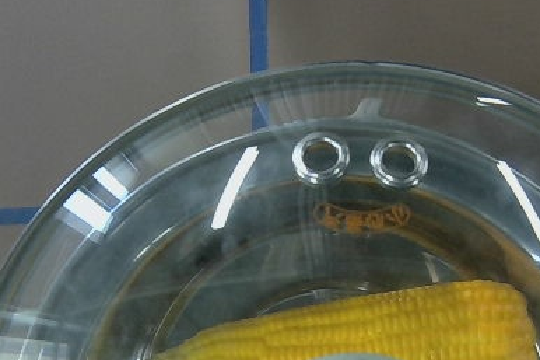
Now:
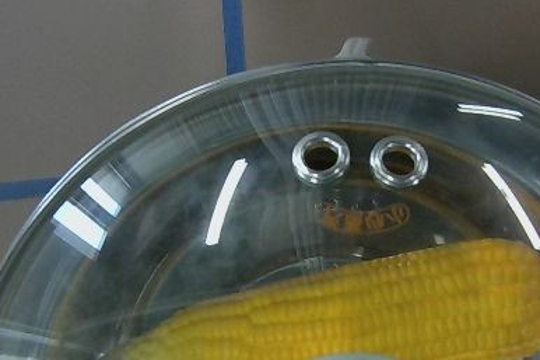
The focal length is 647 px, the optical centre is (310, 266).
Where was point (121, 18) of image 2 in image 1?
[158, 65]
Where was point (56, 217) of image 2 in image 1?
moved
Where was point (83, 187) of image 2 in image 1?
moved
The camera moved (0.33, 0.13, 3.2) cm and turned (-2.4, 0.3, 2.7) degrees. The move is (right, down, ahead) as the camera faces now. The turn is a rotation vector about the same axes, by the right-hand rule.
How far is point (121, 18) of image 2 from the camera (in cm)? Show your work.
Same point in image 1: (158, 65)
Lens distortion: small
With the camera's turn undone = (158, 65) rotated by (2.4, -0.3, -2.7) degrees = (142, 42)
Parallax in y = 42 - 18 = 24 px
Pixels from centre = 42 - 266 = -224 px
Depth = (focal length · move down - pixels from centre · move ahead) / parallax = (647 · 0.13 - (-224) · 3.2) / 24 = (84.11 - (-716.8)) / 24 = 800.91 / 24 = 33.4 cm
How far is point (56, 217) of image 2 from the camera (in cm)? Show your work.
Same point in image 1: it moved, so can't triangulate
Depth by eye ≈ 21.2 cm
